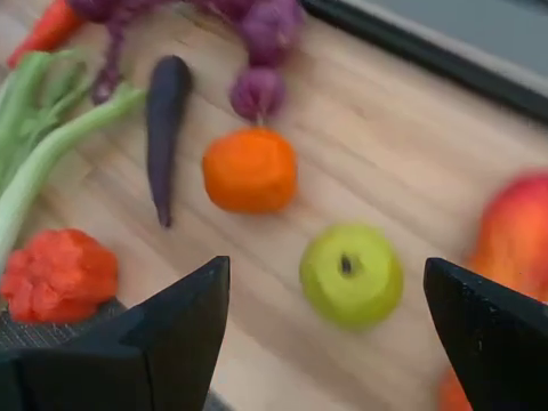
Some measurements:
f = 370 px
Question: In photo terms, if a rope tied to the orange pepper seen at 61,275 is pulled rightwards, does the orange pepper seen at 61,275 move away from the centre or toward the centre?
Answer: toward the centre

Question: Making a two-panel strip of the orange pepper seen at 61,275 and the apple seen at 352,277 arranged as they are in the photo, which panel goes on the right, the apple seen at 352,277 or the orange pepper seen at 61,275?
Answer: the apple

